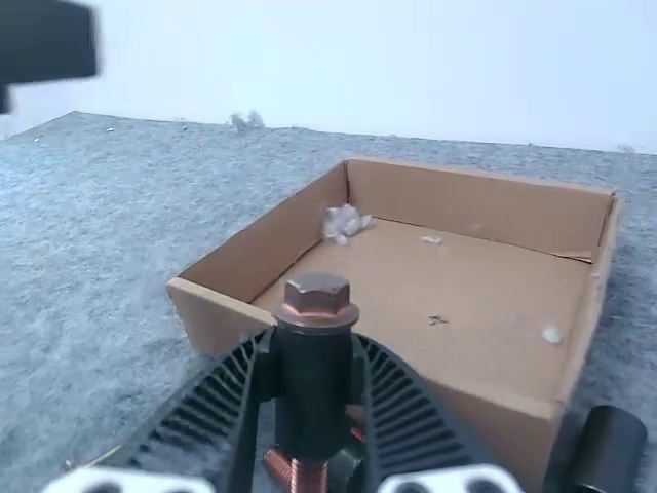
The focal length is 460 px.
The z-distance from the camera to the black sleeve near (310,381) is 11 centimetres.
The camera is separated from point (245,348) by 11 centimetres.
The camera depth at the copper bolt near (316,298) is 11 centimetres.
The distance of the black sleeve near (310,381) from the copper bolt near (316,298) is about 2 centimetres.
The camera is separated from point (507,38) by 35 centimetres.
